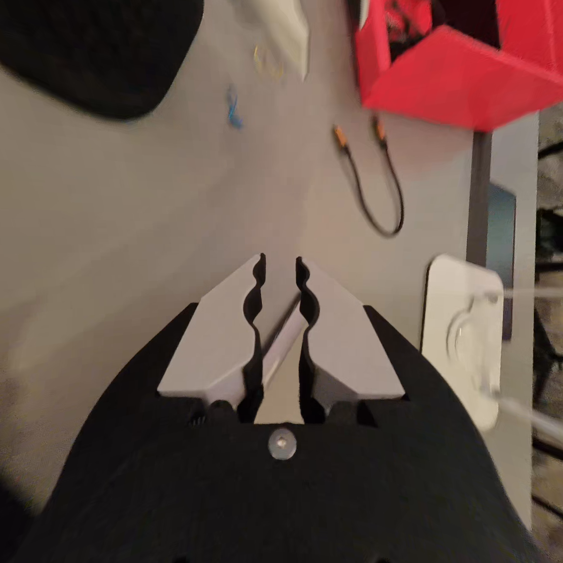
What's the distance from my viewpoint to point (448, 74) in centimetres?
25.2 cm

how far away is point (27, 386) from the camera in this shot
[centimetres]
17.3 cm

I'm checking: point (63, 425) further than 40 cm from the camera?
No

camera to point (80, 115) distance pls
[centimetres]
19.4 cm

